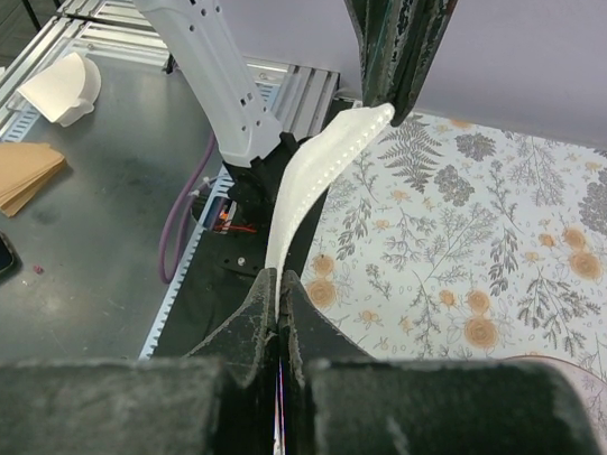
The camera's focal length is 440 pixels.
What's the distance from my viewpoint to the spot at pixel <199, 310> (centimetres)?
55.0 centimetres
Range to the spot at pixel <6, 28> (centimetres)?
211.9 centimetres
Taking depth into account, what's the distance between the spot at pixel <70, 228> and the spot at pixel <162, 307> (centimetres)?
19.2 centimetres
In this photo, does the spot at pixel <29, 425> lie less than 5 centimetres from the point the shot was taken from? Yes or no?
yes
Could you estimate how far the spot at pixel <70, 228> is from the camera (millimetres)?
609 millimetres
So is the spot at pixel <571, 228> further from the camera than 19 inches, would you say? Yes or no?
yes
